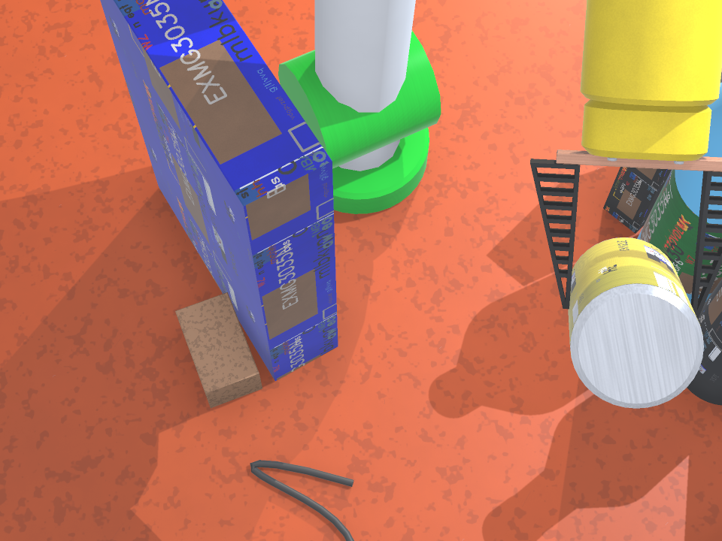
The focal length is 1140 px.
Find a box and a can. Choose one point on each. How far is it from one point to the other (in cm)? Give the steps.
Box: at (235, 170), depth ≈ 68.5 cm
Can: at (632, 324), depth ≈ 57.2 cm
Gap across the image ≈ 22.8 cm
Depth gap = 68.5 - 57.2 = 11.3 cm
Straight-line distance = √(gap across the image² + depth gap²) = √(22.8² + 11.3²) = 25.4 cm
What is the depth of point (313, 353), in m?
0.948
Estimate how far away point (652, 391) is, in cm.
57.9
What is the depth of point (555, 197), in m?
1.030
